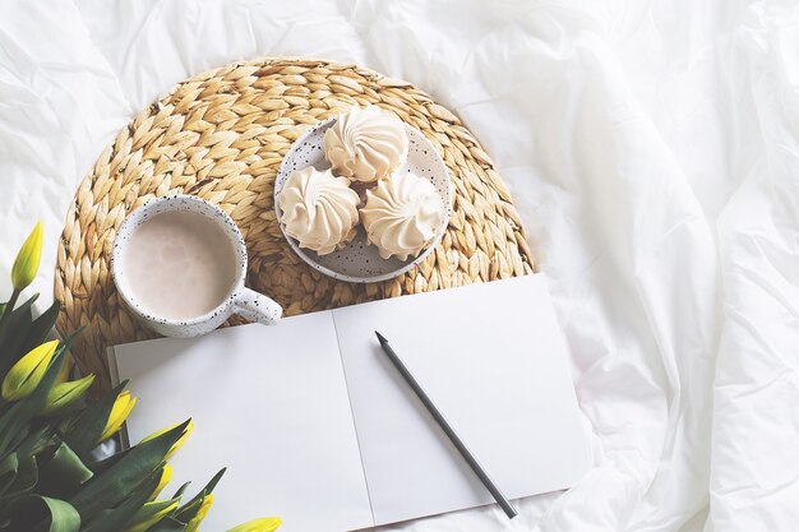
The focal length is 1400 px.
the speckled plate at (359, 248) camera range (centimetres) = 107
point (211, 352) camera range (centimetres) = 105
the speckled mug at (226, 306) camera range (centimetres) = 100
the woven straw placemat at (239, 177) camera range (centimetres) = 108
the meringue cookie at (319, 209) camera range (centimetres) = 102
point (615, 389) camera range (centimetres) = 111
